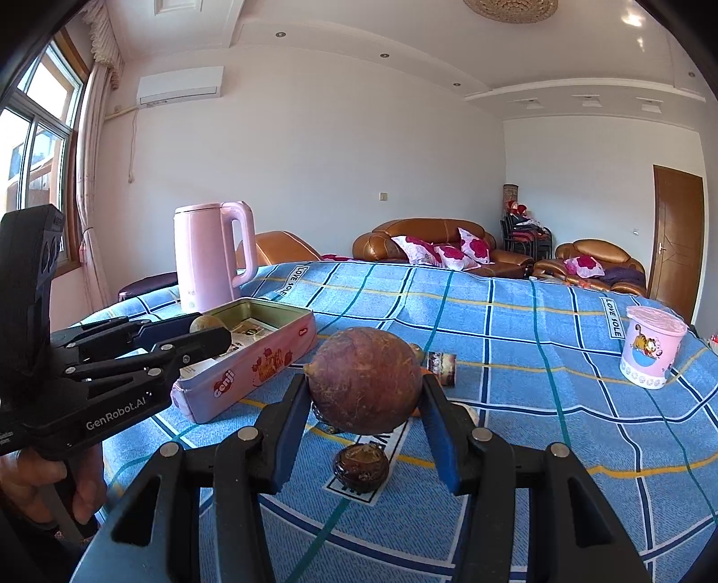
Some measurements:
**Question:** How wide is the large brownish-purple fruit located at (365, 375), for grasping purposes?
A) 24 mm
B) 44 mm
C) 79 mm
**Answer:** B

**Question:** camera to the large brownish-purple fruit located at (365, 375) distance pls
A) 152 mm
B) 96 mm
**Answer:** B

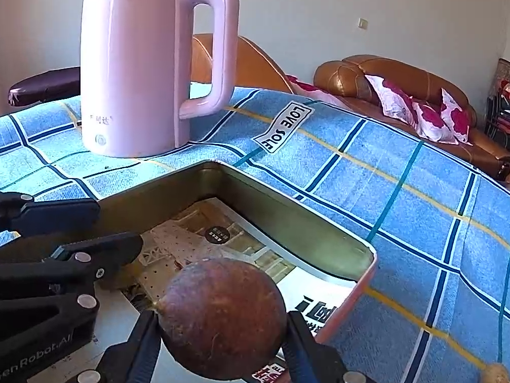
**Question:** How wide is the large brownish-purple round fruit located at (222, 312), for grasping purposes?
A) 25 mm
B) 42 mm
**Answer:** B

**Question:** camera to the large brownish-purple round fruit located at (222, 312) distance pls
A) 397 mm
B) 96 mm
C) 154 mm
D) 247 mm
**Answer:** B

